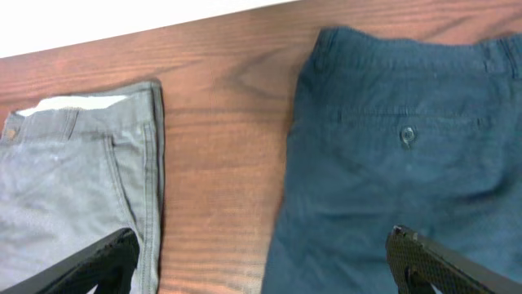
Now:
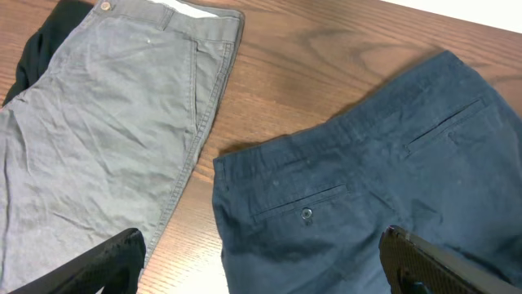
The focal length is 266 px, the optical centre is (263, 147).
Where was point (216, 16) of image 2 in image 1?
[125, 97]
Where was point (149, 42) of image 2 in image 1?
[56, 158]
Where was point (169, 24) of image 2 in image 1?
[74, 129]
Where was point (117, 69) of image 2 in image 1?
[31, 205]
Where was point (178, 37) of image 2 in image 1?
[86, 140]
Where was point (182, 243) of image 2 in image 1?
out of view
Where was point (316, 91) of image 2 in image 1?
[270, 134]
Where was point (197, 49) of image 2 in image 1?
[114, 144]
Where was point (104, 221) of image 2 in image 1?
out of view
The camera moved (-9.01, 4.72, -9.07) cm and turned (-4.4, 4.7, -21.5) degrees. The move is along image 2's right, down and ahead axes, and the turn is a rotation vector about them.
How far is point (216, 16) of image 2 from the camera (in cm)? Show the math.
Same point in image 1: (125, 97)
Lens distortion: small
Corrected for the turn = (125, 97) rotated by (4.4, -4.7, 21.5) degrees = (127, 18)
Parallax in x = 127 − 216 = -89 px
Pixels from centre = 127 − 263 = -136 px
Depth = (focal length × move right − pixels from centre × move ahead) ÷ parallax = (266 × (-9.01) − (-136) × (-9.07)) ÷ (-89) = (-2396.66 − 1233.52) ÷ (-89) = -3630.18 ÷ (-89) = 40.8 cm
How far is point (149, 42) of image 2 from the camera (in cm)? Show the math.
Same point in image 1: (56, 158)
Lens distortion: small
Corrected for the turn = (56, 158) rotated by (4.4, -4.7, 21.5) degrees = (32, 51)
Parallax in x = 32 − 149 = -117 px
Pixels from centre = 32 − 263 = -231 px
Depth = (focal length × move right − pixels from centre × move ahead) ÷ parallax = (266 × (-9.01) − (-231) × (-9.07)) ÷ (-117) = (-2396.66 − 2095.17) ÷ (-117) = -4491.83 ÷ (-117) = 38.4 cm
